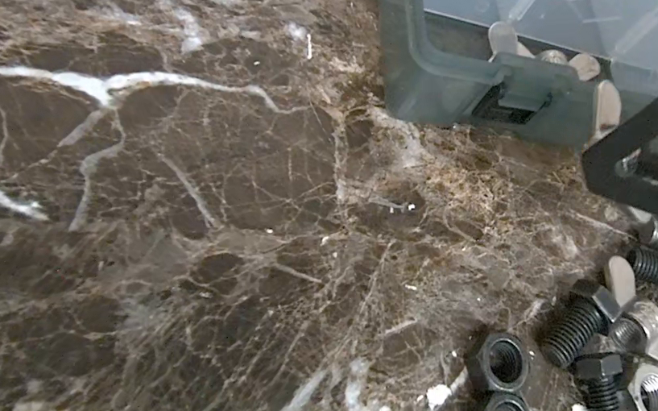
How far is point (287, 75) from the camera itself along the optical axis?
0.233 metres

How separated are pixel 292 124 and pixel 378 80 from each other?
4.7cm

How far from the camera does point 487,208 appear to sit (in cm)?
23.4

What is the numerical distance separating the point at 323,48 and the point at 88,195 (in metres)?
0.107

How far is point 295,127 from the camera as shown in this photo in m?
0.224

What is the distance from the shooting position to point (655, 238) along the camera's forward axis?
24.0cm

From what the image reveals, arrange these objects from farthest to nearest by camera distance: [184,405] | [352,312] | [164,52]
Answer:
[164,52]
[352,312]
[184,405]

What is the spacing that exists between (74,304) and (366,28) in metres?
0.157

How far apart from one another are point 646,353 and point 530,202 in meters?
0.079

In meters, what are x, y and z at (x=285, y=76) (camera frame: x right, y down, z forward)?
(-0.016, -0.051, 0.232)

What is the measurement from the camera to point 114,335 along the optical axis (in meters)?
0.181

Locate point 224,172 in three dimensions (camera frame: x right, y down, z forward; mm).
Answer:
(-36, -12, 209)

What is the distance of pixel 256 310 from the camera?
19.3cm

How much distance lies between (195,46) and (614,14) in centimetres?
20.4

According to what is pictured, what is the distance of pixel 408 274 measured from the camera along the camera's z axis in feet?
0.696

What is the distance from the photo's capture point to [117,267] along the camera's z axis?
18.9 centimetres

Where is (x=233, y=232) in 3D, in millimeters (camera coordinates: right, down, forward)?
(-31, 8, 202)

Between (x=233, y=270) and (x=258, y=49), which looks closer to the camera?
(x=233, y=270)

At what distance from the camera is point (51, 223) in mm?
189

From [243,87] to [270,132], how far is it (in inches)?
0.82

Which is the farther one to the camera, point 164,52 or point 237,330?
point 164,52

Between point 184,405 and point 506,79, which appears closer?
point 184,405

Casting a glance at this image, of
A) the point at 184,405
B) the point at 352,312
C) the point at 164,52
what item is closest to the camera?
the point at 184,405
